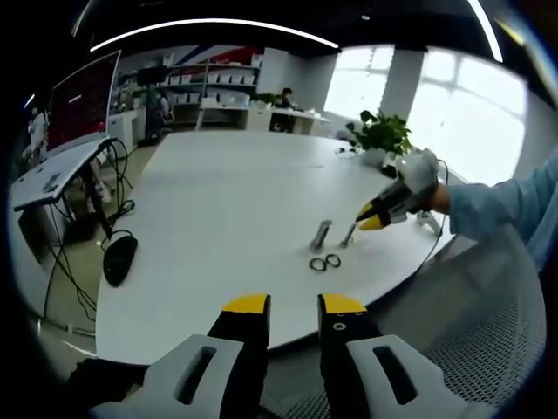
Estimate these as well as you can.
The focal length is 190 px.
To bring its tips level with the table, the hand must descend 16 cm.
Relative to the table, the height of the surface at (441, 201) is 19 cm.
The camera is 27 cm above the table.
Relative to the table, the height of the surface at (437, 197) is 19 cm.
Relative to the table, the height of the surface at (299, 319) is 0 cm.
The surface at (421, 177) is 22 cm above the table.
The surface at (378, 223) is 10 cm above the table.
